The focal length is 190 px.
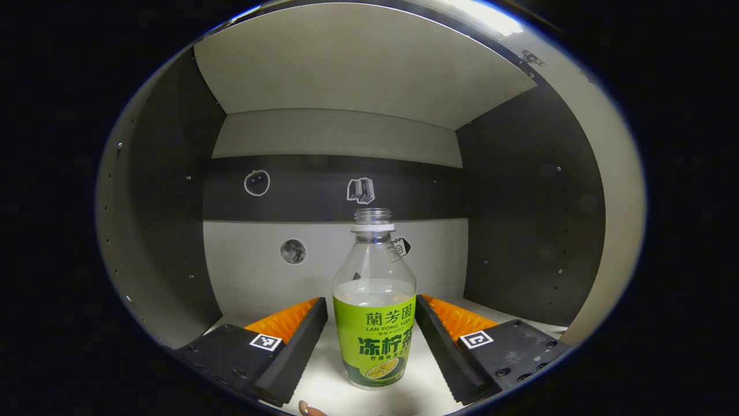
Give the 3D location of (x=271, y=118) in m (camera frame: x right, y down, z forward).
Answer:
(-0.172, -0.184, 0.255)

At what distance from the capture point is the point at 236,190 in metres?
0.226

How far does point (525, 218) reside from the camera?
213 mm

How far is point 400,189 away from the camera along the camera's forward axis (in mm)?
298

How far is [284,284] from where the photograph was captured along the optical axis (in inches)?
9.21

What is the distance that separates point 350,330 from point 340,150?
0.891 feet

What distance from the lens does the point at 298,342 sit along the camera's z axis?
0.248 feet

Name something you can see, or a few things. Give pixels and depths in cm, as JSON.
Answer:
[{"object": "bottle", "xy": [373, 301], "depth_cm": 10.4}]

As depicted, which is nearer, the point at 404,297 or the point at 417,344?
the point at 404,297

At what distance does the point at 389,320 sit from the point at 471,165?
364 millimetres

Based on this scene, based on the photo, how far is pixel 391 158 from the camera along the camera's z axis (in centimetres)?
30.2

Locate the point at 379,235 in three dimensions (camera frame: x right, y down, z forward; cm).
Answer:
(0.7, 1.9, 12.3)

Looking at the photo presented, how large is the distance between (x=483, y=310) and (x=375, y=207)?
31.7cm

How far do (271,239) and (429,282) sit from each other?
0.909 ft

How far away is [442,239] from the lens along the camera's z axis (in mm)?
314

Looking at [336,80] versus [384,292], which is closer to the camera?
[384,292]

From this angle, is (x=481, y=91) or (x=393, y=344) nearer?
(x=393, y=344)

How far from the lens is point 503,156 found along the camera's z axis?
0.827 feet
